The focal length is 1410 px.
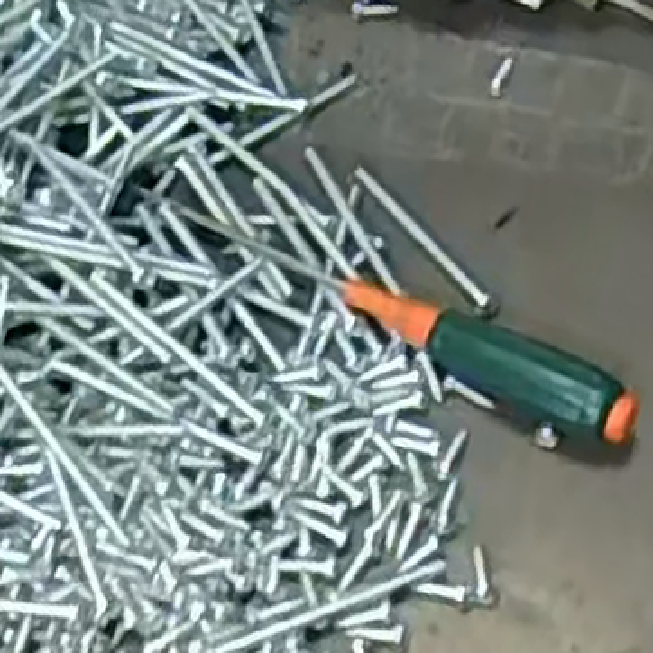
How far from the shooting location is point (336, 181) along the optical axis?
0.380m

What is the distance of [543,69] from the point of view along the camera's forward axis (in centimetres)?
40.2

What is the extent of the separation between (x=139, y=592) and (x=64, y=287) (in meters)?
0.082

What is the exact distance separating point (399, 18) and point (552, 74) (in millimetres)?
51

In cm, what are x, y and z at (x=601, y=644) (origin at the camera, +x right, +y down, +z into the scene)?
(6.0, 6.9, 31.5)

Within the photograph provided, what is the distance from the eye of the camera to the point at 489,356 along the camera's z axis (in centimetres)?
33.6

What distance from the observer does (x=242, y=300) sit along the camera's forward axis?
36.4 cm

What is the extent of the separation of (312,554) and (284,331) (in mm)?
60

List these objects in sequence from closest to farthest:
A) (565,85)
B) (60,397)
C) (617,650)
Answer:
(617,650) → (60,397) → (565,85)

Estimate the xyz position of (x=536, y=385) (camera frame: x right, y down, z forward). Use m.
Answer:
(0.048, 0.013, 0.328)

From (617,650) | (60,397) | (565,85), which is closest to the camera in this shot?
(617,650)

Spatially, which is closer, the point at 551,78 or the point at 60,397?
the point at 60,397

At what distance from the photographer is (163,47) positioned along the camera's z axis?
40.7cm

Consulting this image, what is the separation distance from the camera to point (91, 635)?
1.046 ft

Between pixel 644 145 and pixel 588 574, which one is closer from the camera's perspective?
pixel 588 574

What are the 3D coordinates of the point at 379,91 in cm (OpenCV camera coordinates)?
(1.5, -6.8, 40.4)

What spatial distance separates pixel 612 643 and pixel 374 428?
0.239 feet

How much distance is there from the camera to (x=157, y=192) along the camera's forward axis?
0.385m

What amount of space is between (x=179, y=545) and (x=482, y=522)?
70 mm

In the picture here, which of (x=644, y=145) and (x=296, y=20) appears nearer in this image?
(x=644, y=145)

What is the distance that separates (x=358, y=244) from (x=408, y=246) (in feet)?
0.045

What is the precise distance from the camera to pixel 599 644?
12.41 inches

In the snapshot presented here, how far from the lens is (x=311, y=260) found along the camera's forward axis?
371 millimetres
